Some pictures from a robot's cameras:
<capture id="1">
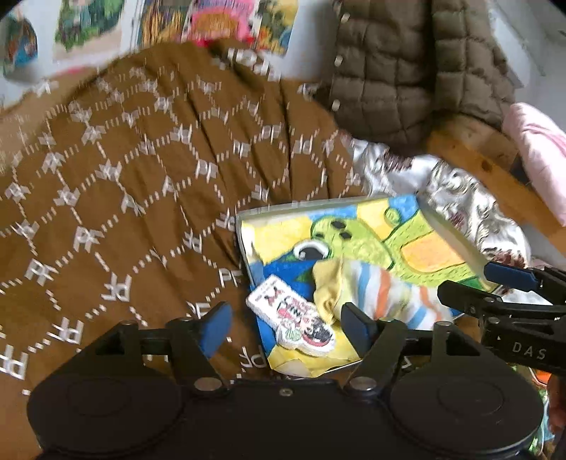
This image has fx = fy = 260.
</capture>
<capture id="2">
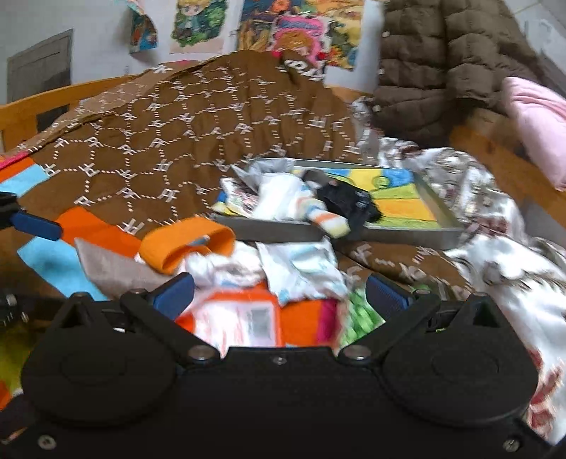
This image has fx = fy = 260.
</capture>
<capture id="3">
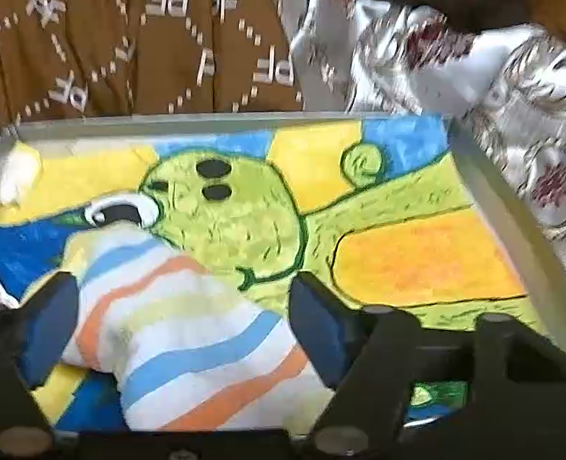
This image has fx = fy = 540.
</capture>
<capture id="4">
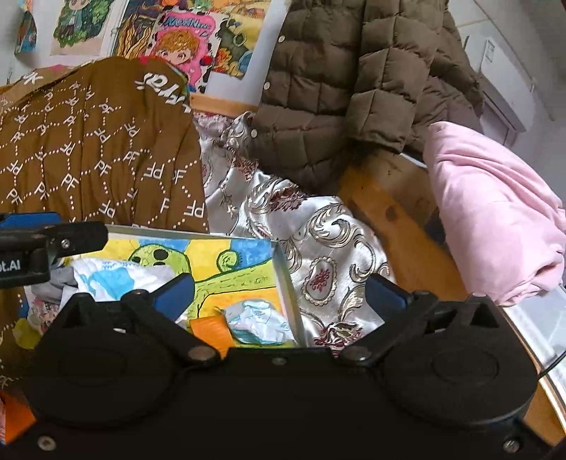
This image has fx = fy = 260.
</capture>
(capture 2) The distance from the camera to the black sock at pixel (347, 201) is 38 cm.
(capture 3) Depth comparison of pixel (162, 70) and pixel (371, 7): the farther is pixel (371, 7).
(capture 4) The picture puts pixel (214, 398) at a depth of 4 cm.
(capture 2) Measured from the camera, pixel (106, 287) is 20 cm away.
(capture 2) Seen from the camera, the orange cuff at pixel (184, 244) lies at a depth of 26 cm.
